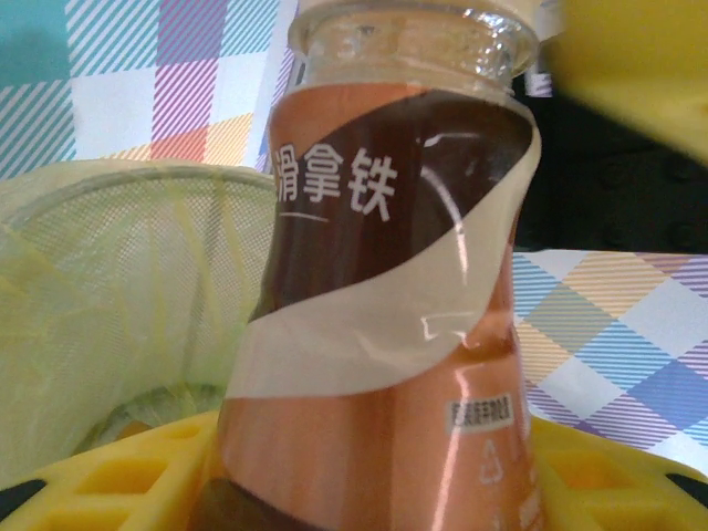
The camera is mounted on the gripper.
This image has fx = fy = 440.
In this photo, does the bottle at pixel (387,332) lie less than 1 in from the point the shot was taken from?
No.
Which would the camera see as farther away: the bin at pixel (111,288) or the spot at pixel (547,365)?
The spot at pixel (547,365).
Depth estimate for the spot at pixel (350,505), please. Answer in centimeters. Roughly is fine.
5 cm.
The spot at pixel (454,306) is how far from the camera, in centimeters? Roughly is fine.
6 cm.
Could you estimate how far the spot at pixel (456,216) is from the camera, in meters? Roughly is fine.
0.06 m.
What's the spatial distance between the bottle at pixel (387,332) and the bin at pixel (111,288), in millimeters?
298 mm.
